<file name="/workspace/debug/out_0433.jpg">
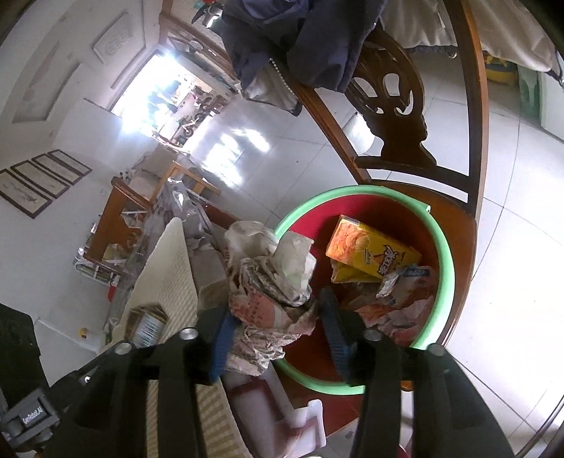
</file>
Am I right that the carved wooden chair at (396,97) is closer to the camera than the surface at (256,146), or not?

Yes

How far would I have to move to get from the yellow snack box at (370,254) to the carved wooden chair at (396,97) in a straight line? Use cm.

27.9 cm

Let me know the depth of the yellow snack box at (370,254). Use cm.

29.4 cm

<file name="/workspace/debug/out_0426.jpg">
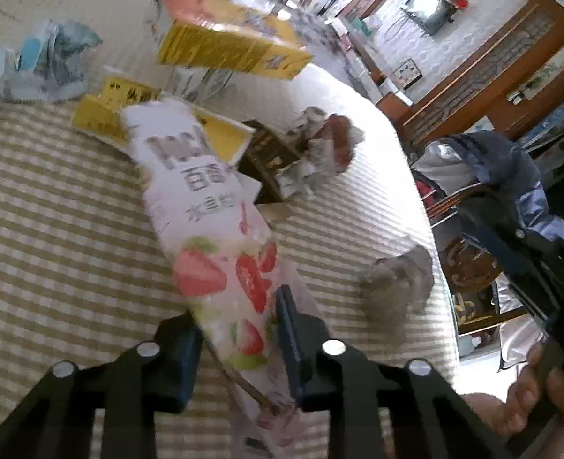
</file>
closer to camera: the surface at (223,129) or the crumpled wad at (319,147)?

The surface at (223,129)

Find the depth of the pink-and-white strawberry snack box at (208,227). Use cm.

10.6 cm

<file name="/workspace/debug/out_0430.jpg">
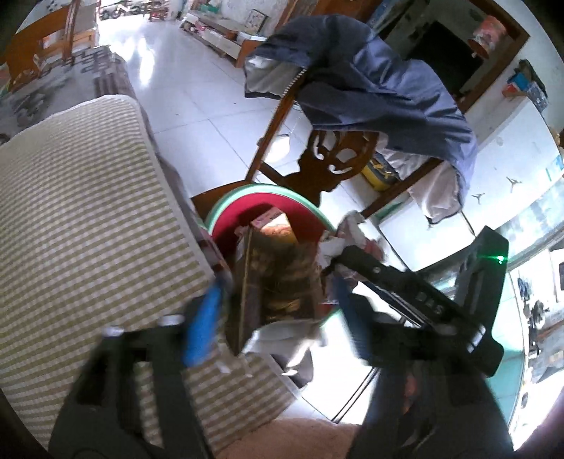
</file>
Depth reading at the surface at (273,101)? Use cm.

181.8 cm

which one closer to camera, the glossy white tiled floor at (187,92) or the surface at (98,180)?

The surface at (98,180)

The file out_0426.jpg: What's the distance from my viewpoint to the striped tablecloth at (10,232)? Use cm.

10.6 cm

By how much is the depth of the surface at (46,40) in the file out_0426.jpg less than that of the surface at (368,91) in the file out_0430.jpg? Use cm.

23.6 cm

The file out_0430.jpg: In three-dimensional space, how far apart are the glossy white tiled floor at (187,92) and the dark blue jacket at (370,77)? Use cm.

167.5 cm

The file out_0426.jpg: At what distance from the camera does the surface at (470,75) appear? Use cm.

189.2 cm

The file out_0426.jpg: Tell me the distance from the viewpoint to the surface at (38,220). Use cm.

11.9 cm

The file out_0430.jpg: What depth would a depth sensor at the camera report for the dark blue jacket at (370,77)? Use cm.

33.2 cm

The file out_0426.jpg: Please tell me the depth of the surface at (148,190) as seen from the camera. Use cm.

10.0 cm

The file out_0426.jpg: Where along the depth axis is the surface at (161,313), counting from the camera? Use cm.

14.5 cm

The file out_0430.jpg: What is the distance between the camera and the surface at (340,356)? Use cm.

94.9 cm

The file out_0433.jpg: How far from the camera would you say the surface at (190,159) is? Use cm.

345.1 cm

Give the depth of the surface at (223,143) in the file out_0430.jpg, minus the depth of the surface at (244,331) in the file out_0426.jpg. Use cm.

122.1 cm

